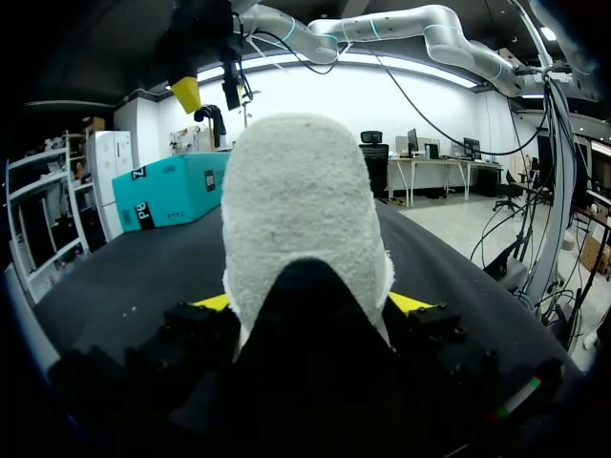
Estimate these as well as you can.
closer to camera (the spot at pixel (251,242) vs the spot at pixel (207,285)): spot at pixel (251,242)
the spot at pixel (410,216) z distance from camera (mm): 2445
range to the spot at pixel (397,230) (mm): 256
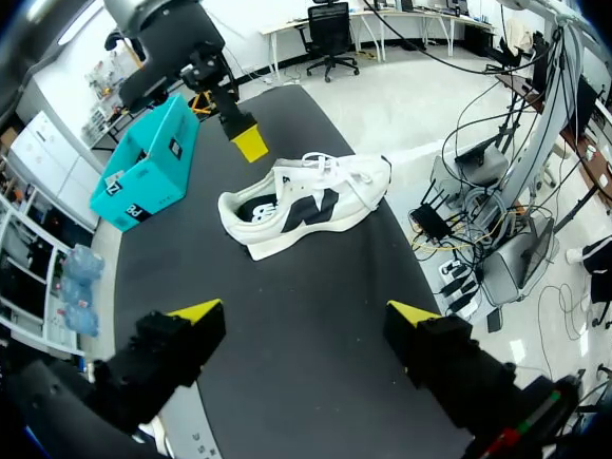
closer to camera (the spot at pixel (425,191) vs the spot at pixel (214,223)): spot at pixel (214,223)
the spot at pixel (462,136) z distance from camera (mm): 1330
range to the spot at pixel (177,399) (mm): 243
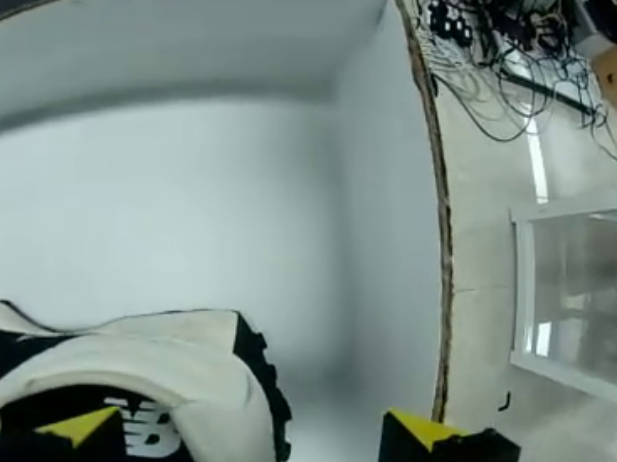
closer to camera (the spot at pixel (456,323) vs the spot at pixel (177,96)): spot at pixel (177,96)
the spot at pixel (210,177) z distance from camera (mm): 199
range to the spot at pixel (300,304) (mm): 199
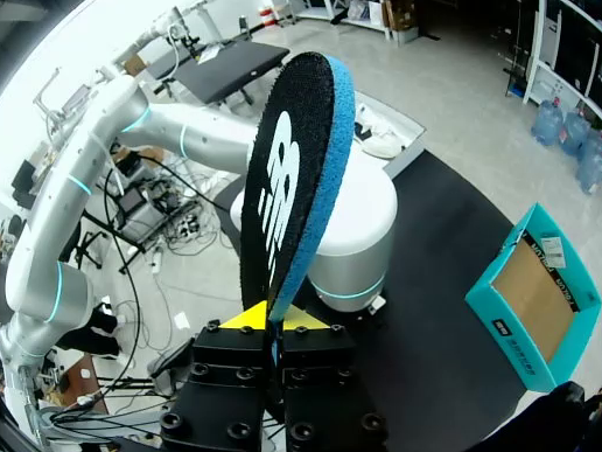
closer to camera (the spot at pixel (109,285) vs the spot at pixel (361,40)): spot at pixel (109,285)
the spot at pixel (210,226) z distance from camera (mm): 1798
range to the spot at pixel (137,250) (mm): 1803
